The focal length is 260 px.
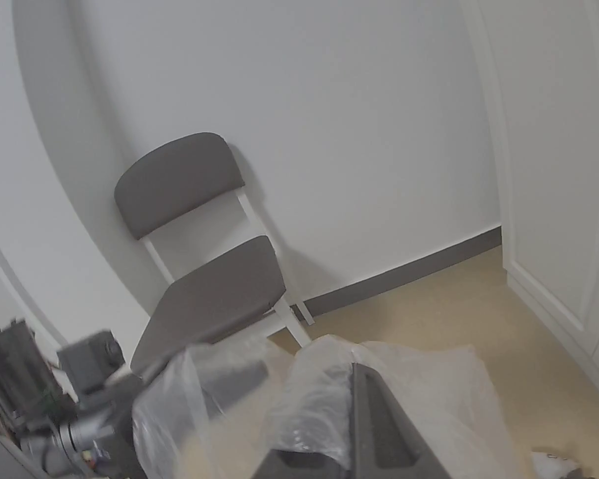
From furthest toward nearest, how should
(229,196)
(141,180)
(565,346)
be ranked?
(229,196) → (141,180) → (565,346)

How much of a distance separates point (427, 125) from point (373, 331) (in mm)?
707

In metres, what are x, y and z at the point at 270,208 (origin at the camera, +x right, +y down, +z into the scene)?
(-0.096, -0.101, 0.841)

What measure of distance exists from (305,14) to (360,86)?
264 mm

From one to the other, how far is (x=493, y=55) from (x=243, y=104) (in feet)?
2.133

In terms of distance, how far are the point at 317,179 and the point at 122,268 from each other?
0.643 m

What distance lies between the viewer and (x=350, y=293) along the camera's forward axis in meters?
0.974

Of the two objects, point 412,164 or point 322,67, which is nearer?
point 322,67

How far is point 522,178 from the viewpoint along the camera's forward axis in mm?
428

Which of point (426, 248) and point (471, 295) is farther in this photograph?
point (426, 248)

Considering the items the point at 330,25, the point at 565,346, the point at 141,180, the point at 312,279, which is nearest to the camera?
the point at 565,346

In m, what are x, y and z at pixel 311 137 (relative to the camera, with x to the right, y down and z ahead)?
(0.029, -0.303, 0.729)

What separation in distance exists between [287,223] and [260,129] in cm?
30.9

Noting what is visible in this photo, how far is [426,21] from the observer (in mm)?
539

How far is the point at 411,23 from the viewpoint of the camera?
0.549m

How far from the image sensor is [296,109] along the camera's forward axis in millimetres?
697

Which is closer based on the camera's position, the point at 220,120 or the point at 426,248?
the point at 220,120

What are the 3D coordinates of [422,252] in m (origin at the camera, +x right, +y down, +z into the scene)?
(0.457, 0.051, 0.881)

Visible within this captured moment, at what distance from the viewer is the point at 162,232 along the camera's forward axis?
87.8 centimetres

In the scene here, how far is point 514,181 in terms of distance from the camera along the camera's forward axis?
0.460 m

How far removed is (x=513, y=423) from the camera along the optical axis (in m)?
0.366

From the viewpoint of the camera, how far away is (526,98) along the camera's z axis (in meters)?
0.316

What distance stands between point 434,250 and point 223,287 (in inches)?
29.26
